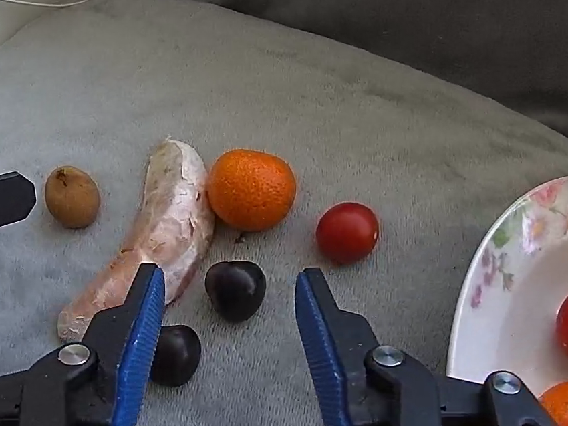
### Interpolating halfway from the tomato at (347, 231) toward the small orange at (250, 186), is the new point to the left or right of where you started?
left

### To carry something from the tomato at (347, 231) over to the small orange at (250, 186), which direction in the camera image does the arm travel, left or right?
left

